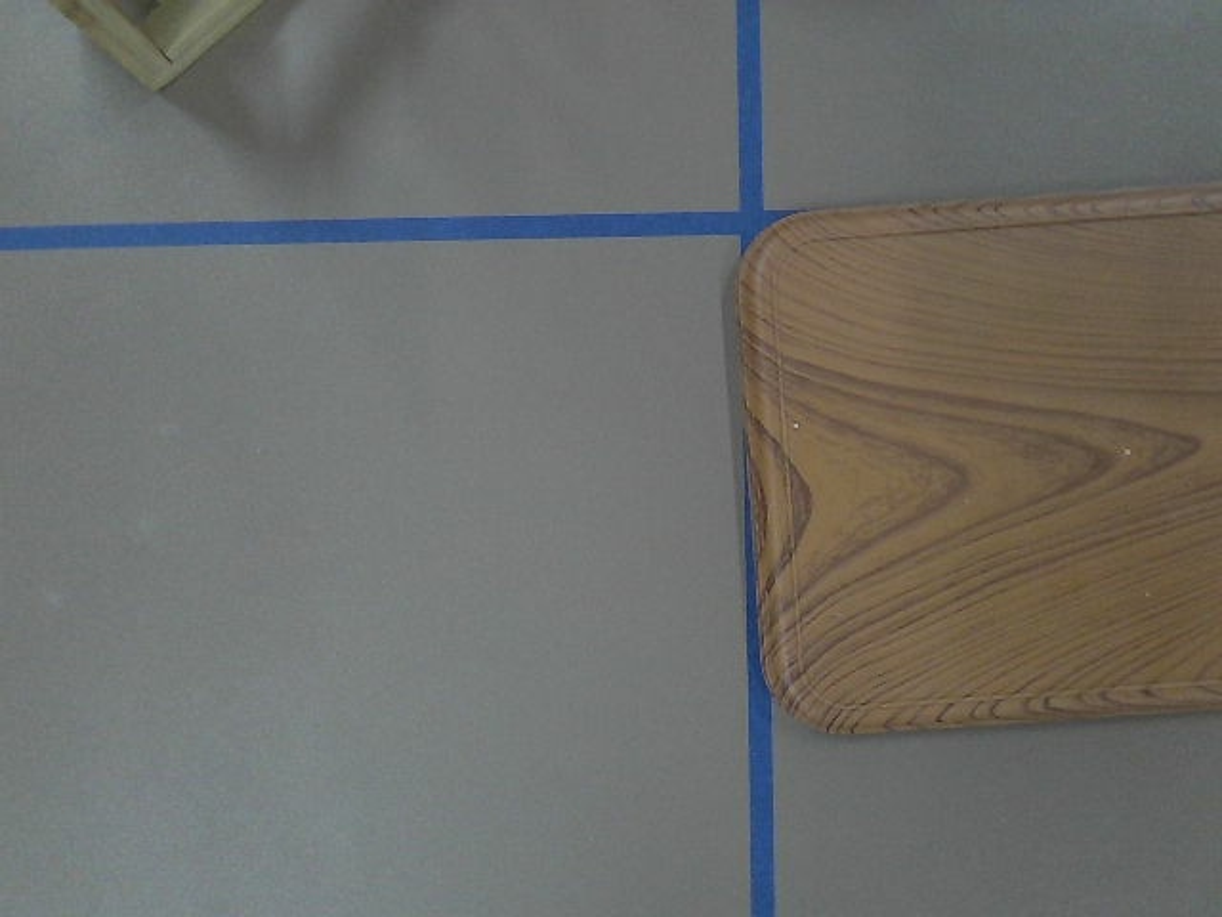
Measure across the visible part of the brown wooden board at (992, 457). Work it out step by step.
Actual size ≈ 21.3 cm
Edge pixels: (976, 203), (1010, 721)
Apparent size = √((1010 - 976)² + (721 - 203)²) = 519 px
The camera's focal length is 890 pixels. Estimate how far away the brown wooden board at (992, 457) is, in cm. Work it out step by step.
Distance from the camera = focal length · actual size / apparent size = 890 · 21.3 / 519 = 36.5 cm
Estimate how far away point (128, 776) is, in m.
0.382
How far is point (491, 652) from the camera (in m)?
0.379
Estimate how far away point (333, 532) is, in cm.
38.1
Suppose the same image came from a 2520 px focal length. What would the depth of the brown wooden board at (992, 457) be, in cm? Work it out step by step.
Distance from the camera = focal length · actual size / apparent size = 2520 · 21.3 / 519 = 103.4 cm
